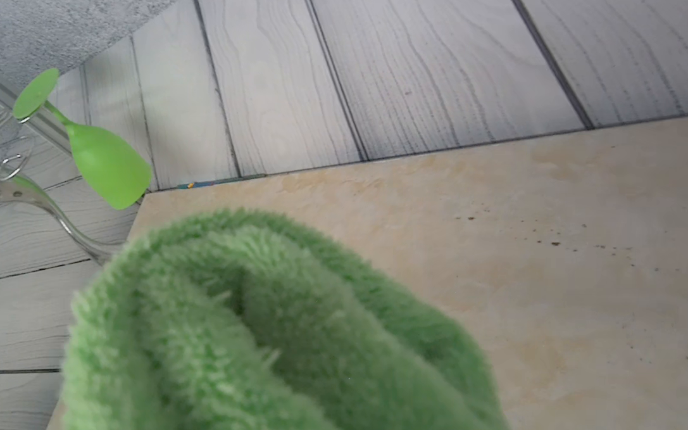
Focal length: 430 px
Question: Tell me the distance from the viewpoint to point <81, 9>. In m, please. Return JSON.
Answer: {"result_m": 0.485}

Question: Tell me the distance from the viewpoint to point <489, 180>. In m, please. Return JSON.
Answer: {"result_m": 0.475}

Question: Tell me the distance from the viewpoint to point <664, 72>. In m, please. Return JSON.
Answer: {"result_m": 0.424}

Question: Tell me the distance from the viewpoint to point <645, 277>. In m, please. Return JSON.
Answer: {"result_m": 0.372}

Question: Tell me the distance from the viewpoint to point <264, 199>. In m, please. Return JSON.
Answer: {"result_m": 0.615}

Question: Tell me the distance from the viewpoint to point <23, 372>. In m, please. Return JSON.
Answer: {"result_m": 0.593}

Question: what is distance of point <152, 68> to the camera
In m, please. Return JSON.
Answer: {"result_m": 0.537}

